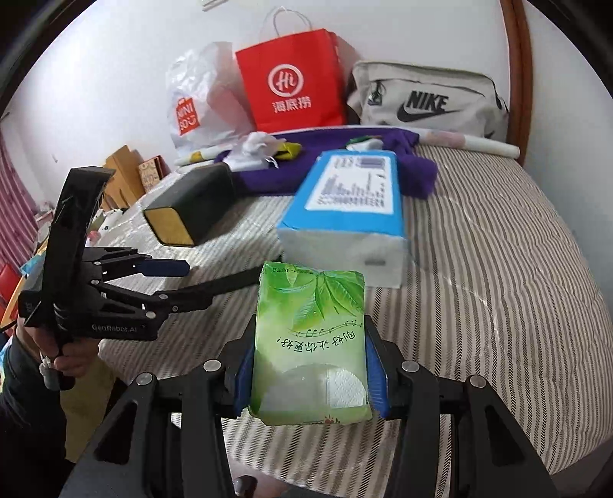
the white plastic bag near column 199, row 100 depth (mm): 443
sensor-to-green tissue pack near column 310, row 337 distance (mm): 96
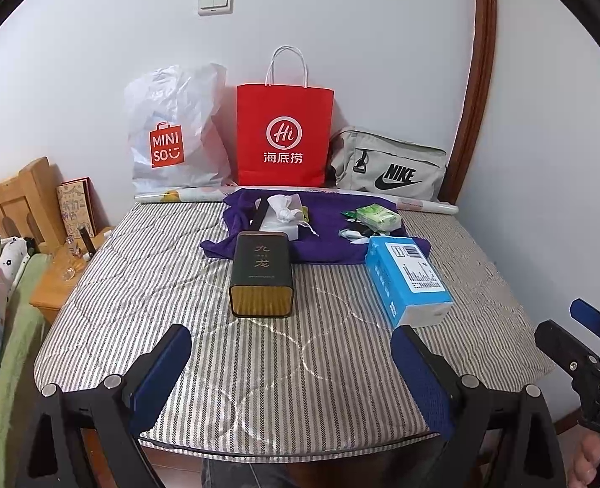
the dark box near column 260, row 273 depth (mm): 321
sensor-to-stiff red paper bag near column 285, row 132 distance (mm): 583
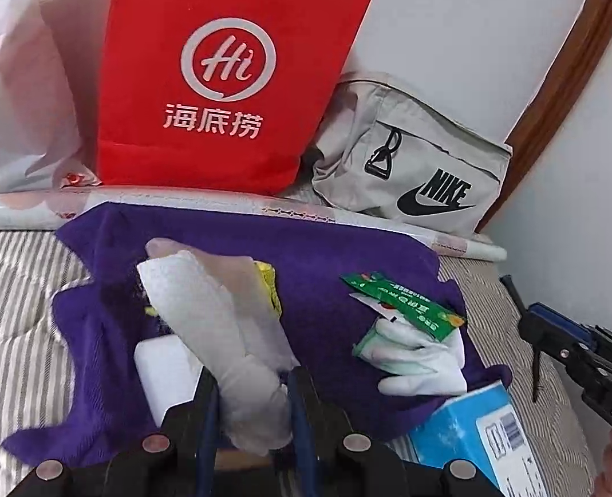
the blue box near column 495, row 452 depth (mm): 204
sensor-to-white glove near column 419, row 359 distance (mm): 266
